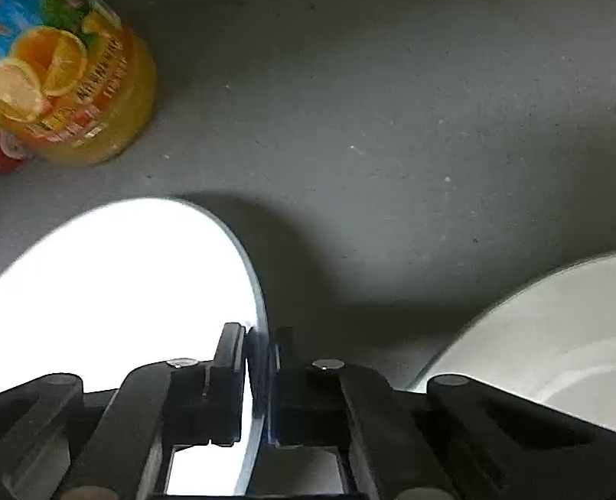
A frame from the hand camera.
what is distance of the spot at (18,446) to the camera
Round it. Answer in a sentence. From the lens, the spot at (18,446) is about 7 cm away.
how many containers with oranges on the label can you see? there's just one.
For this image, determine the depth of the white plate at (105,306). Round it. Tell me briefly. The depth of the white plate at (105,306) is 21 cm.
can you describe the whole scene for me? a black gripper is closed around the rim of a bright white dish on a dark grey surface. another pale round dish is partly visible on the right. in the top left corner there's a container of something orange-yellow with citrus fruit on its label, and a bit of something red next to it.
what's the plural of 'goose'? geese
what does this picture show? it's a close view of a black gripper at the edge of a white dish, with another pale dish and a fruit-labelled container on a grey surface.
